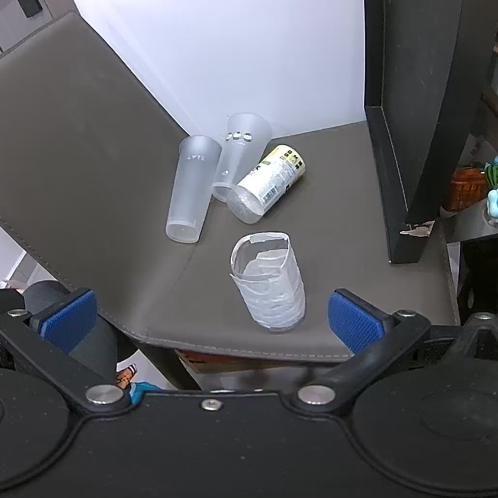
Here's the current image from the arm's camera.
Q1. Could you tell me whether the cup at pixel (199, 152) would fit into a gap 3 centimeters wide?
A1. No

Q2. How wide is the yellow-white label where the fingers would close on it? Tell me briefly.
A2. Roughly 5.0 centimeters.

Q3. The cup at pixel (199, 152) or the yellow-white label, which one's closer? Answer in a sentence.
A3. That's the yellow-white label.

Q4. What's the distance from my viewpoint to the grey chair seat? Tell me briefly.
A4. 43.6 centimeters or so.

